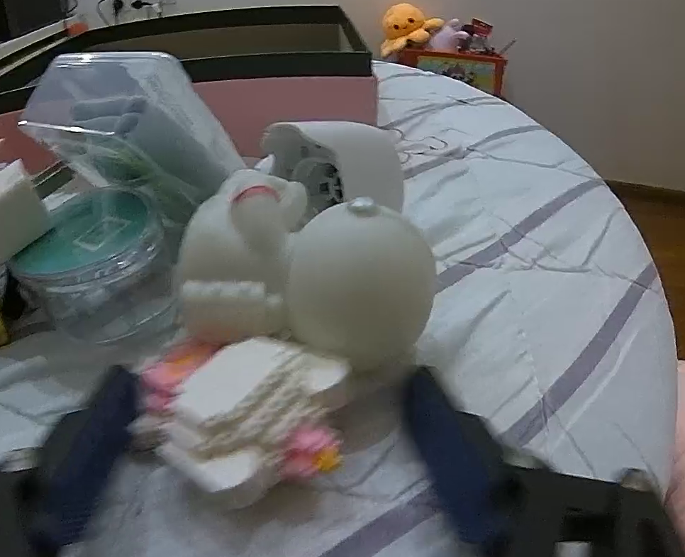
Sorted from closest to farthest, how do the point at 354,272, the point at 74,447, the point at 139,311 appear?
1. the point at 74,447
2. the point at 354,272
3. the point at 139,311

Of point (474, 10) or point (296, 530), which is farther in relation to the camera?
point (474, 10)

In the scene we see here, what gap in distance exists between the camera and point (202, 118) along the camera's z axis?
12.4 centimetres

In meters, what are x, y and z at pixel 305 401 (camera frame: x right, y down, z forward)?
(-0.007, 0.026, 0.091)

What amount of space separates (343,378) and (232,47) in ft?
1.286

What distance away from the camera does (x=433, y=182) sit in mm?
211

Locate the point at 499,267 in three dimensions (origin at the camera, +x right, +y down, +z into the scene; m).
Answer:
(0.062, -0.004, 0.164)

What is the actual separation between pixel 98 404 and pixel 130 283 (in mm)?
43

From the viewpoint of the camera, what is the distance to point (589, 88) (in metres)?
1.381

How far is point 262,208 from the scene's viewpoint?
0.325 ft

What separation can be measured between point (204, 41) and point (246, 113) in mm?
234

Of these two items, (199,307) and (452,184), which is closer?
(199,307)

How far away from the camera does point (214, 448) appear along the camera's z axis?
0.266 feet

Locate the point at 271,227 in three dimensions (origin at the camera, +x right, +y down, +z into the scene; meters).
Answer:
(-0.016, -0.012, 0.099)

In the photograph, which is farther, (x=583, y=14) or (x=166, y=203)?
(x=583, y=14)

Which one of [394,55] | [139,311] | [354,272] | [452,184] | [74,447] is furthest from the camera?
[394,55]

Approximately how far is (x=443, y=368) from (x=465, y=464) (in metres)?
0.047

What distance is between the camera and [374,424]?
11.1cm

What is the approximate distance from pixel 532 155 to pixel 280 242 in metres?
0.206

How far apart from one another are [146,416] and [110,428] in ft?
0.045

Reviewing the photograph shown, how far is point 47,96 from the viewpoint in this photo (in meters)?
0.111

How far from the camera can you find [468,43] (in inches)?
45.58

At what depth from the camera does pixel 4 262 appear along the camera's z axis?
11.6cm
